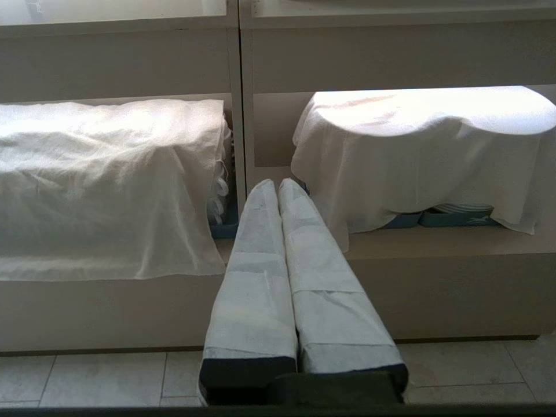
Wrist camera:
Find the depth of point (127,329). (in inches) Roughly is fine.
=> 38 in.
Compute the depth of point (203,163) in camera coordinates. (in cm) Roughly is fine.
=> 78 cm.
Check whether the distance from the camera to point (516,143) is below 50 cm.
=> No.
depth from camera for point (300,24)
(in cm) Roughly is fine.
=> 49 cm.
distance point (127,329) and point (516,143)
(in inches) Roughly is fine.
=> 39 in.
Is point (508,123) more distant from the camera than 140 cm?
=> No.
